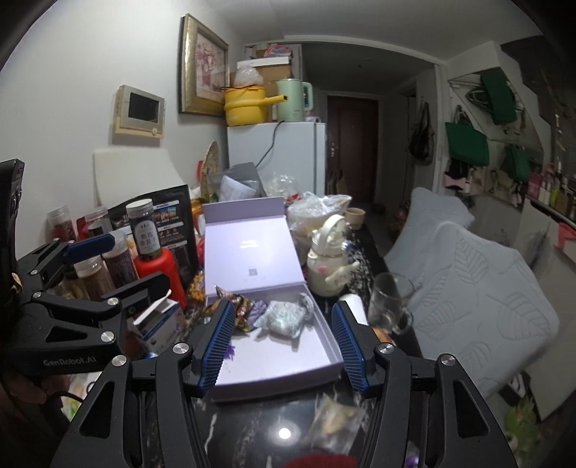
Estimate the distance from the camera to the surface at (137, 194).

Approximately 54.6 centimeters

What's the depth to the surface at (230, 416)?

Approximately 26.5 centimeters

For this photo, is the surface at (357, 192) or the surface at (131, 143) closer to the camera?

The surface at (131, 143)

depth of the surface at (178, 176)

Approximately 70.8 centimeters

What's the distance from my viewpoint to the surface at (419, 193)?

Approximately 87.1 centimeters

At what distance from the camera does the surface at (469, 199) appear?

Approximately 151.4 centimeters

